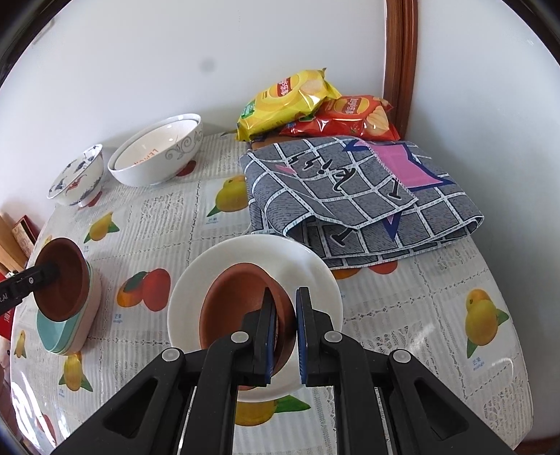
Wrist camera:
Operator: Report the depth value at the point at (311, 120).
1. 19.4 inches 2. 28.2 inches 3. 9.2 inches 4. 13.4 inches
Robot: 4
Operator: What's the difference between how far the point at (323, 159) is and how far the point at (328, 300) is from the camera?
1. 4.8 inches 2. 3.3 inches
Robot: 1
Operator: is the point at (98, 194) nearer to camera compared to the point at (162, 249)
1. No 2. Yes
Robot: 1
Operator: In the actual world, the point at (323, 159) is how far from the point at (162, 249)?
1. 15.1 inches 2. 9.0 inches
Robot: 2
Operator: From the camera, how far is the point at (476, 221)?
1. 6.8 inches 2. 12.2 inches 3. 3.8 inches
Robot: 1
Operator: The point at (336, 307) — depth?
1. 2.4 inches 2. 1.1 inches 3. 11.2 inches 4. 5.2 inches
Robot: 4
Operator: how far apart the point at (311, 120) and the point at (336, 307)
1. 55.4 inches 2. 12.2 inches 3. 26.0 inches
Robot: 2
